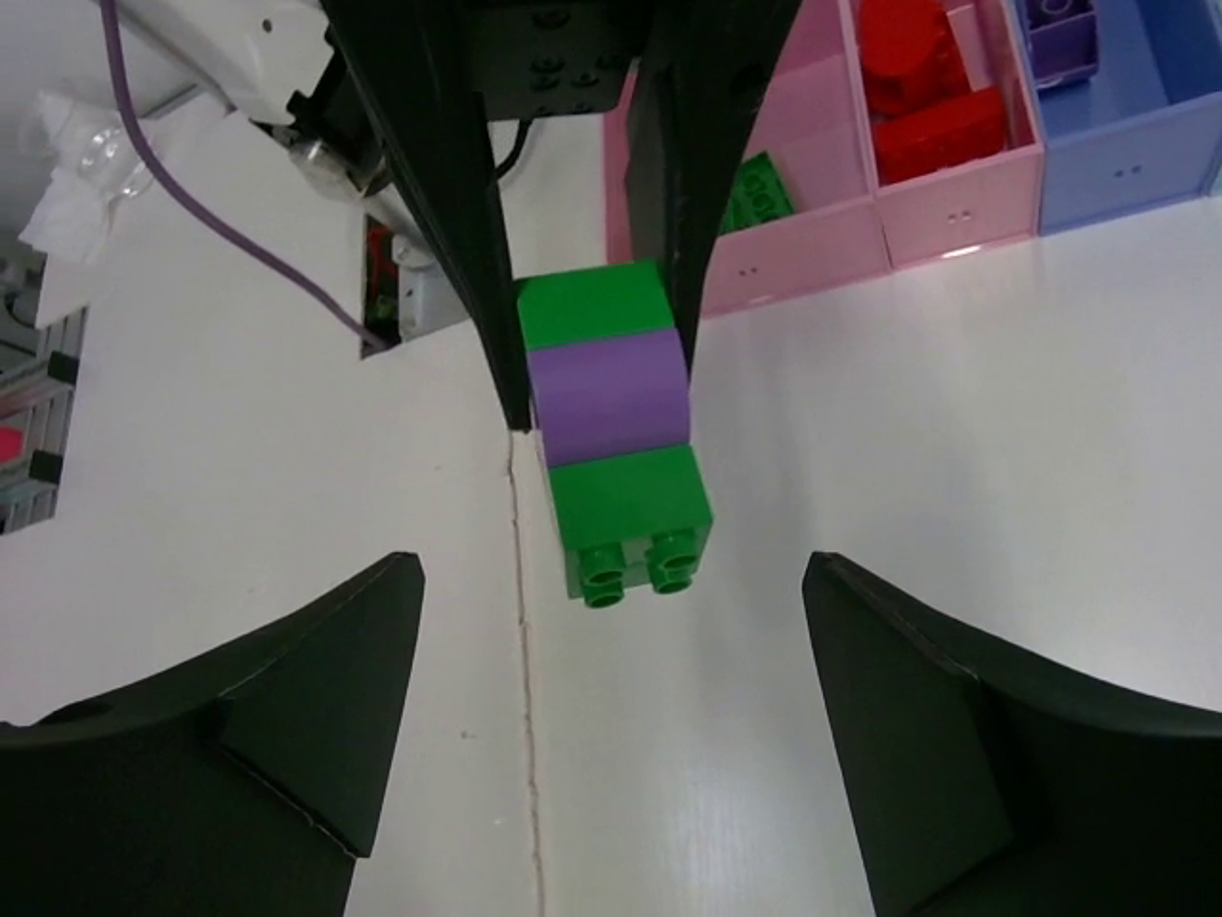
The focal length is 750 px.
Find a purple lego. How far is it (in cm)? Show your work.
Pixel: (608, 392)
Endpoints: (535, 410), (686, 383)
Size in the image = √((686 - 535)² + (410 - 383)²) = 153 px
Actual size ≈ 3.2 cm
Distance = focal length · actual size / size in the image = 750 · 3.2 / 153 = 15.7 cm
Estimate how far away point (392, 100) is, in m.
0.127
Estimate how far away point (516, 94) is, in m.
0.178
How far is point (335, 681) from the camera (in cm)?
10.5
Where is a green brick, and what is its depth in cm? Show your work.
Pixel: (634, 514)
Endpoints: (562, 541), (712, 511)
Size in the image = √((712 - 562)² + (541 - 511)²) = 153 px
Actual size ≈ 3.1 cm
Distance = focal length · actual size / size in the image = 750 · 3.1 / 153 = 15.2 cm
